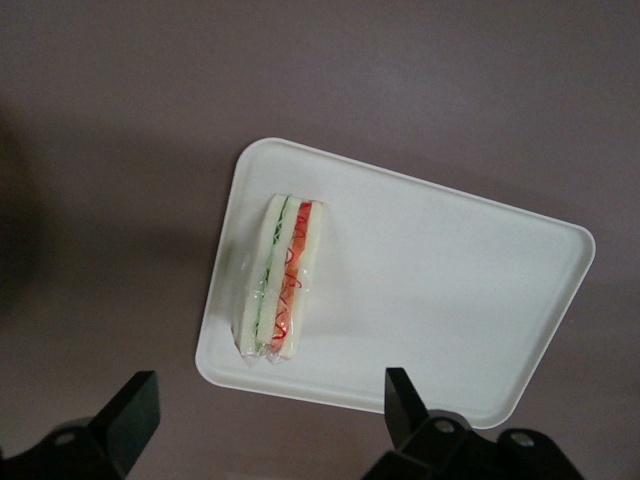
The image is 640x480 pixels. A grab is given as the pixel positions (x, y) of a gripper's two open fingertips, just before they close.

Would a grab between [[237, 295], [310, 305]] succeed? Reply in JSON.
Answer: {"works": true}

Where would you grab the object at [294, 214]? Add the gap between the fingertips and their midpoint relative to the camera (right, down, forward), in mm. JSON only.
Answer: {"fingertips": [[238, 265], [319, 286]], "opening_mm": 79, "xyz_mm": [-40, 29, 365]}

